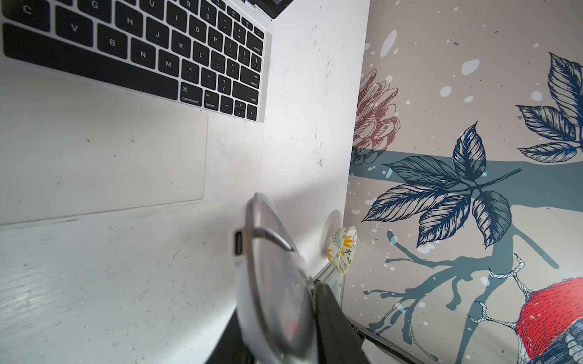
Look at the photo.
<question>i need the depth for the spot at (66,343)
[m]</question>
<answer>about 0.156 m</answer>
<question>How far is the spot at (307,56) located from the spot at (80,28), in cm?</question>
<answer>about 28.7 cm</answer>
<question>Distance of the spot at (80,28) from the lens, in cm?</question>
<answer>about 13.3 cm</answer>
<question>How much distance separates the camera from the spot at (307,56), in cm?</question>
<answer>about 34.4 cm</answer>
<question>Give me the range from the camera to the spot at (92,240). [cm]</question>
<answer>about 15.9 cm</answer>
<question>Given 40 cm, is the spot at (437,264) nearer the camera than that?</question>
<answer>no</answer>
